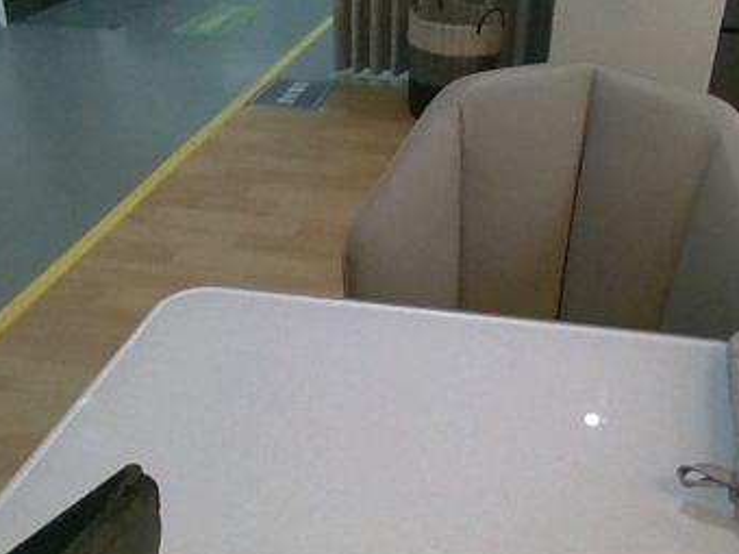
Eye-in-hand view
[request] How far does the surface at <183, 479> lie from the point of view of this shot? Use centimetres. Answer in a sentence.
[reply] From where the picture was taken, the surface at <183, 479> is about 63.5cm away.
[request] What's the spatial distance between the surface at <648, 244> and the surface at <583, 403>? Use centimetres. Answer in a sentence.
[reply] The segment joining the surface at <648, 244> and the surface at <583, 403> has a length of 24.4cm.
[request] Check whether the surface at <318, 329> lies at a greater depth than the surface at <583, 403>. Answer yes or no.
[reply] yes
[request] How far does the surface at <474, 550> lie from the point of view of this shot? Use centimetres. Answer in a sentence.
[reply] From the viewpoint of this photo, the surface at <474, 550> is 56.3cm away.
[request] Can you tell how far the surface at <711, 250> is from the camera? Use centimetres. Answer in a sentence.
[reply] The range from the camera to the surface at <711, 250> is 84.5cm.
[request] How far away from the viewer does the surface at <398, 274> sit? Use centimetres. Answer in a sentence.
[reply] The surface at <398, 274> appears at a camera distance of 91.4cm.
